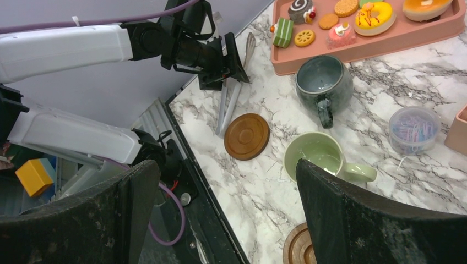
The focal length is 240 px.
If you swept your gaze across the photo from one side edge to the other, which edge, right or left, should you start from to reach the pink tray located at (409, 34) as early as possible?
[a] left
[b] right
b
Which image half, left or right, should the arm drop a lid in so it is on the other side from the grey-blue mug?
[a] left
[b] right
a
